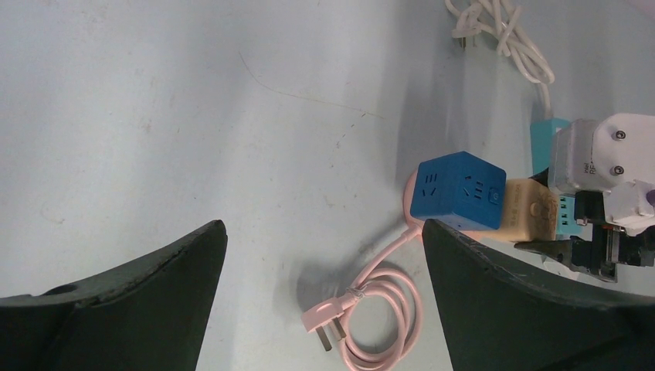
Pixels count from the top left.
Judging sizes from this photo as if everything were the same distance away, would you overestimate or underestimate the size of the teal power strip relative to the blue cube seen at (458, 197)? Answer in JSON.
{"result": "underestimate"}
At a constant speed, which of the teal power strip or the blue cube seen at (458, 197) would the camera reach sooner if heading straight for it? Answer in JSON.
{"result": "the blue cube"}
